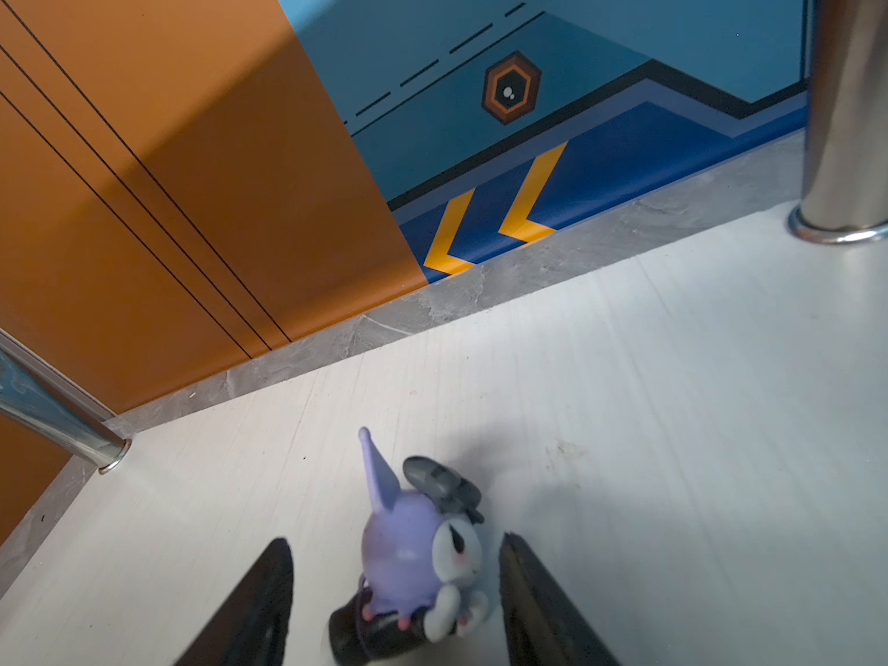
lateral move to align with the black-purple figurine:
0.5 cm right
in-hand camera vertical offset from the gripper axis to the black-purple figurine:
1.1 cm down
